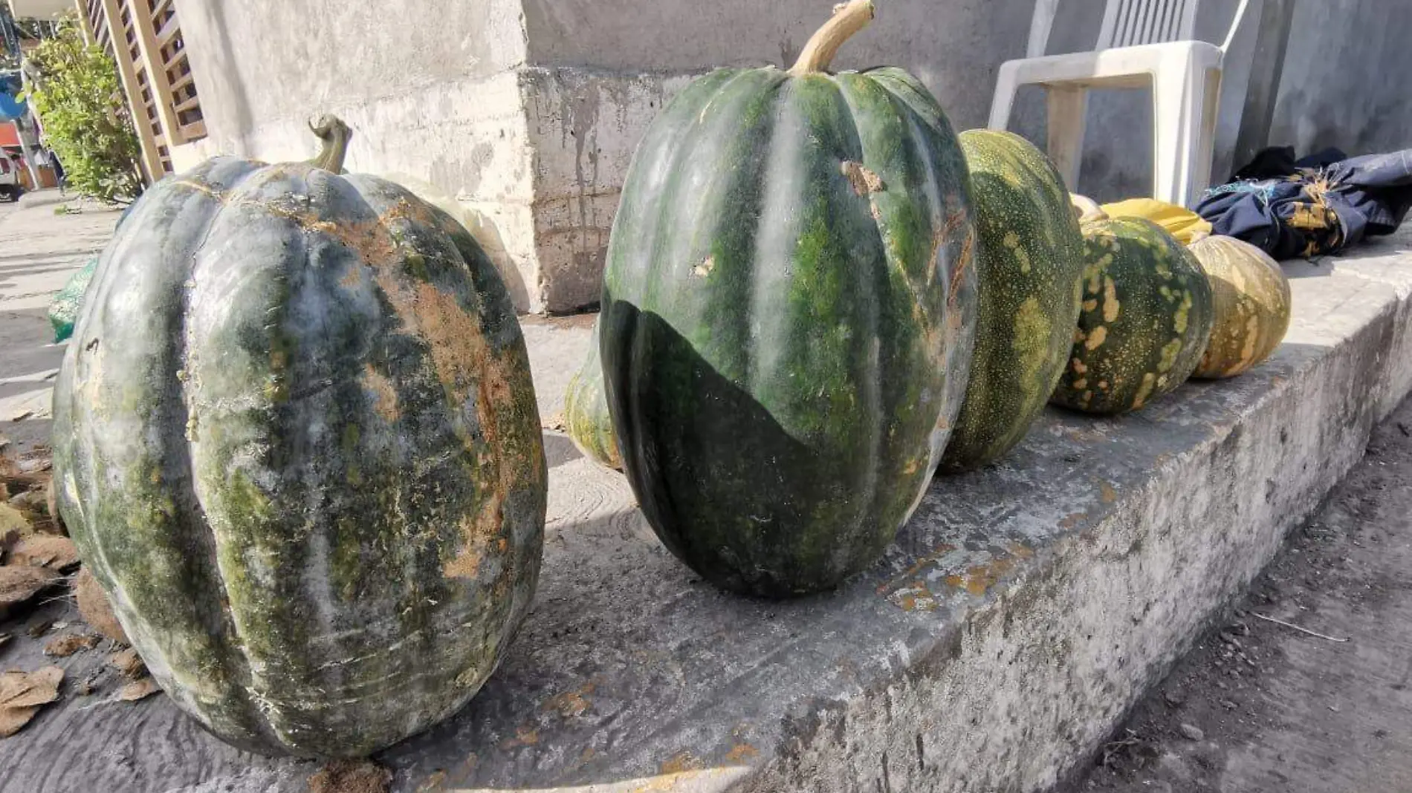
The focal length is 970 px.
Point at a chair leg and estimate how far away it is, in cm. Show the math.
Position in the image: (1172, 134)
Endpoints: (1171, 202), (1173, 64)
Apparent span = sqrt((1173 - 1171)^2 + (202 - 64)^2) = 138 px
Physical span: about 30.0 cm
Depth = focal length * physical span / apparent span = 970 * 30.0 / 138 = 210.9 cm
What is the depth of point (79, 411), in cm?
67.5
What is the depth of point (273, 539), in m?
0.67
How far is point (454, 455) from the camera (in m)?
0.69
